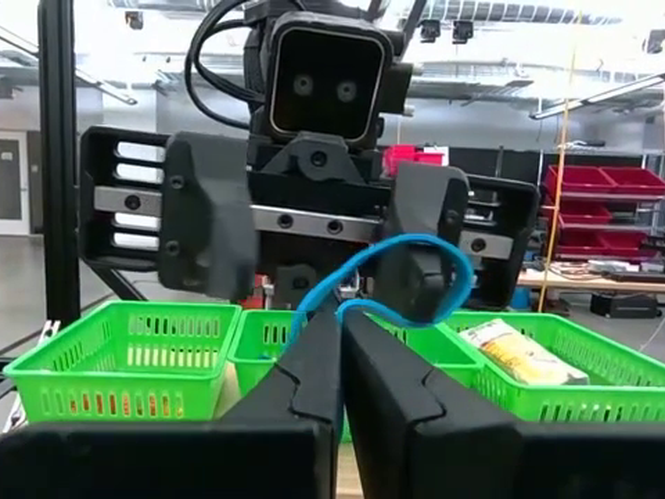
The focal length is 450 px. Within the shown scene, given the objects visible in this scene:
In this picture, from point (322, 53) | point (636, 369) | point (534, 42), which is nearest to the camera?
point (322, 53)

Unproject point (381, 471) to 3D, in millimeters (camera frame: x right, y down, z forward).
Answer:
(8, 36, 72)

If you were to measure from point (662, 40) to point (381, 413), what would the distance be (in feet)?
17.062

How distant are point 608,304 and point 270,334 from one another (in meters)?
4.284

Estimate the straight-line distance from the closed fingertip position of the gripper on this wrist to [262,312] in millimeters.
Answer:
250

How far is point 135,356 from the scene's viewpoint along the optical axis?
1.159 ft

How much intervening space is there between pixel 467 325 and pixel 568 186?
4.080 metres

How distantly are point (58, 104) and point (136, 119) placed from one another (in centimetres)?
434.6

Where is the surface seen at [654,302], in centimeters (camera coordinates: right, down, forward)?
(264.0, 44.1, 389.0)

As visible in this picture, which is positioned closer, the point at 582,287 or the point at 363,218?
the point at 363,218

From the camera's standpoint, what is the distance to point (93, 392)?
0.729 feet

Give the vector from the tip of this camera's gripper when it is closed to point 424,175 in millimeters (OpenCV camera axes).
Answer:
(33, -46, 59)

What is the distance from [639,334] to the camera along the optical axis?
11.847 feet

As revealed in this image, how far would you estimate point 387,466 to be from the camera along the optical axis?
2.72 inches

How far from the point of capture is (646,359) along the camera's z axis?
301mm

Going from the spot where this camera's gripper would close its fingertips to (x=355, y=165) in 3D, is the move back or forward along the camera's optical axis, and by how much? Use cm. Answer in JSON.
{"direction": "forward", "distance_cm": 9.1}

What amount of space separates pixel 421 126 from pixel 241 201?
4.771 m

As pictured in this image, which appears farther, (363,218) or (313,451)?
(363,218)

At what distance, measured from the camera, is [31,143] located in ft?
14.258

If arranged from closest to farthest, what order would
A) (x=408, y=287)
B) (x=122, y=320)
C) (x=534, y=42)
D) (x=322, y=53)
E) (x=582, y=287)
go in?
(x=408, y=287), (x=322, y=53), (x=122, y=320), (x=582, y=287), (x=534, y=42)

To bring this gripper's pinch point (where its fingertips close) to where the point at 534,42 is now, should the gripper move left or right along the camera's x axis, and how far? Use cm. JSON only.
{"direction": "right", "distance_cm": 181.9}

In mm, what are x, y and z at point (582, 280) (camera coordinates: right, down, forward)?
(1174, 148, 2208)

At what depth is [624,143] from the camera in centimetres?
472.6

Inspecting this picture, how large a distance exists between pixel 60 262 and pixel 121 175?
0.497 metres

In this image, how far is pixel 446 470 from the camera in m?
0.049

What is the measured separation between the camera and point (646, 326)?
3809mm

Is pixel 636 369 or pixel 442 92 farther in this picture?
pixel 442 92
